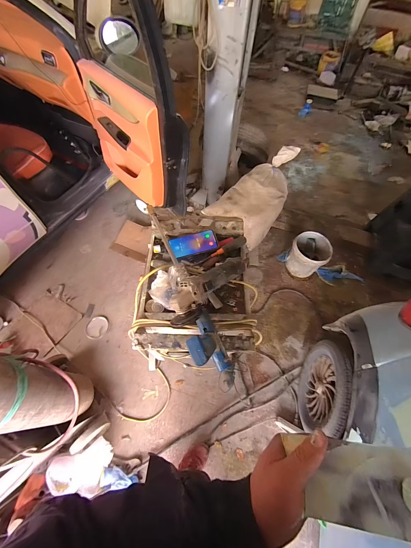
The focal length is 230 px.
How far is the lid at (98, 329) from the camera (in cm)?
151.2
